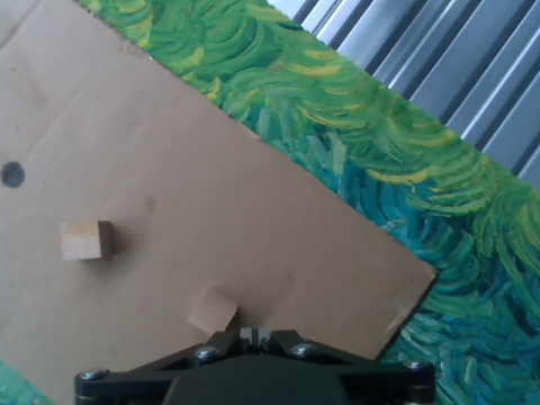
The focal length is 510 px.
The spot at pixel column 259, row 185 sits 17.6 inches from the camera.
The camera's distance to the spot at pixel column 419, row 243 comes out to 17.9 inches.
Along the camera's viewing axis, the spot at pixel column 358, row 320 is 17.5 inches out.
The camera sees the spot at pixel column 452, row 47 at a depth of 18.3 inches.
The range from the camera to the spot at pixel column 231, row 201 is 17.6 inches.
